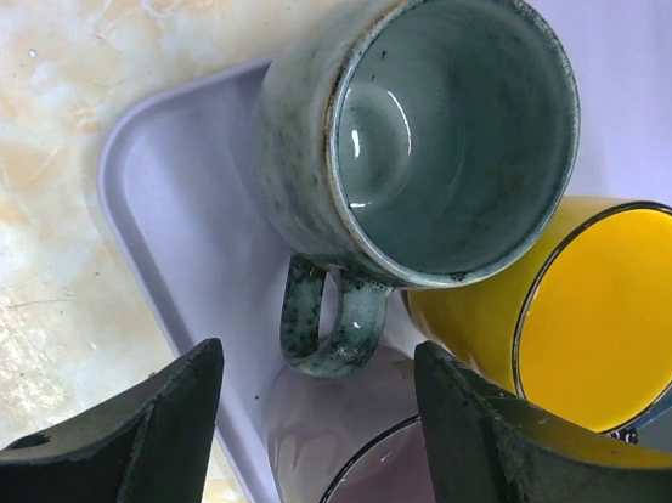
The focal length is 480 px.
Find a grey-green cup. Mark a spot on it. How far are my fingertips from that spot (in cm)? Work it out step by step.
Where the fingertips would meet: at (319, 353), depth ≈ 14.9 cm
Grey-green cup: at (416, 122), depth ≈ 19.1 cm
Forward = object depth - fingertip depth = 19.1 - 14.9 = 4.2 cm
Right of the fingertips ≈ 3.9 cm
Down from the fingertips ≈ -8.8 cm
Total distance = sqrt(forward^2 + right^2 + down^2) = sqrt(4.2^2 + 3.9^2 + (-8.8)^2) = 10.5 cm
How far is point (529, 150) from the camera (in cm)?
14.8
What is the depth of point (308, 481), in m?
0.155
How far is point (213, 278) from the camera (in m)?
0.202
